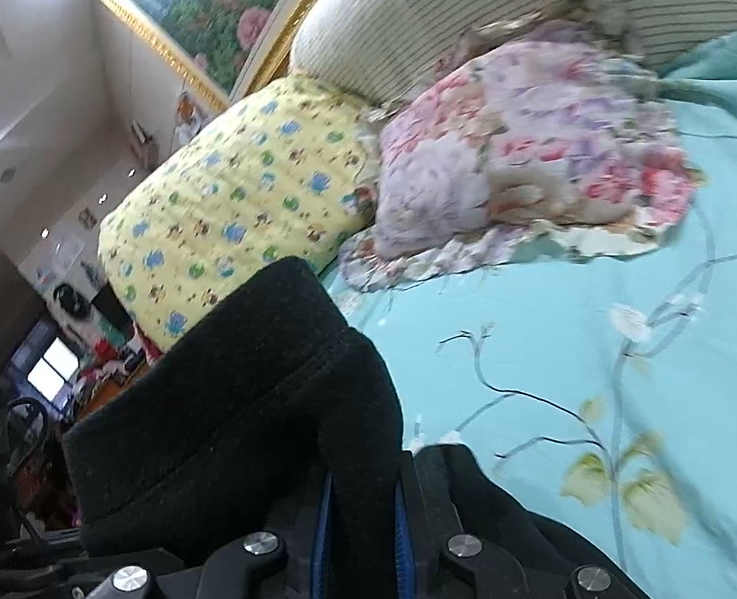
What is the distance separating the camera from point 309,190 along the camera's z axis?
64.6 centimetres

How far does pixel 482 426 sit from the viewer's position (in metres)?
0.285

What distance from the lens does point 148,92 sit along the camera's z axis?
1.725m

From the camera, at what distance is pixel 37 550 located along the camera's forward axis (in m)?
0.122

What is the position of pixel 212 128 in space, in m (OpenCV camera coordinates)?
(-0.290, -0.331, 0.733)

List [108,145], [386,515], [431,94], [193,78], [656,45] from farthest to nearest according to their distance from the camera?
1. [108,145]
2. [193,78]
3. [431,94]
4. [656,45]
5. [386,515]

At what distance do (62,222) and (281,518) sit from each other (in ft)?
10.563

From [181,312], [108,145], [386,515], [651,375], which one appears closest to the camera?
[386,515]

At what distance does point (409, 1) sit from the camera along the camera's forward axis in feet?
1.481

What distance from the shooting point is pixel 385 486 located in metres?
0.105

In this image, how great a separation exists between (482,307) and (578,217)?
124mm

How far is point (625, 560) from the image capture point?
0.482 ft

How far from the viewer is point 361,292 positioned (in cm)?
58.8

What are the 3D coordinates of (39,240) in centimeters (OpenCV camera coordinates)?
(-229.9, -49.8, 235.3)

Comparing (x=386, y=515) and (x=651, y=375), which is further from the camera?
(x=651, y=375)

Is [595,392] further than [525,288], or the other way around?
[525,288]

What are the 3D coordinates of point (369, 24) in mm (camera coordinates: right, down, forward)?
(4, -396, 523)

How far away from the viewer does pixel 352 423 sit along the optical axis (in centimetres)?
10.8

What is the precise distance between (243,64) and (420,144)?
95.5 centimetres

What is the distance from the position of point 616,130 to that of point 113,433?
1.354 feet

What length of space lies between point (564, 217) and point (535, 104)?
4.57 inches

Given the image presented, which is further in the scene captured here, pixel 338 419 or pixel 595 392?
pixel 595 392

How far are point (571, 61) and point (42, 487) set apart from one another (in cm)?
497.8
